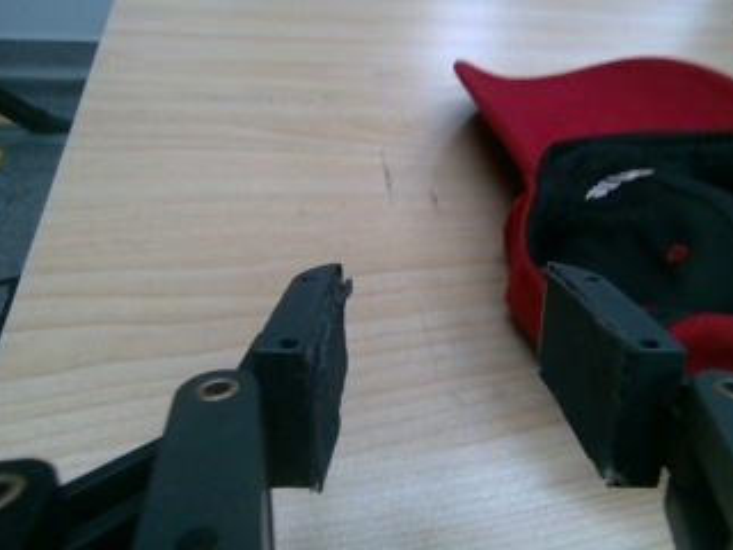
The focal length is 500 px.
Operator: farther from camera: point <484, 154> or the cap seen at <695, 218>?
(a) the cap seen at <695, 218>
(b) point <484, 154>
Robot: b
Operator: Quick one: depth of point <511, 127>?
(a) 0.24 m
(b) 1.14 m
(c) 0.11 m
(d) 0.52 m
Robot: a
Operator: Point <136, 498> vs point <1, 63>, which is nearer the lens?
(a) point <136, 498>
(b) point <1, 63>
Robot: a
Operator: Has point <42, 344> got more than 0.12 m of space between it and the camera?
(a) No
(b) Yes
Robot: b
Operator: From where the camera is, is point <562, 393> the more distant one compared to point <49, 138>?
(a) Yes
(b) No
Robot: b
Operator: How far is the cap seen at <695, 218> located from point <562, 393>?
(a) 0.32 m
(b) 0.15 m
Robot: b
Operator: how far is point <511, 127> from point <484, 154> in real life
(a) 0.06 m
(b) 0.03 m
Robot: b
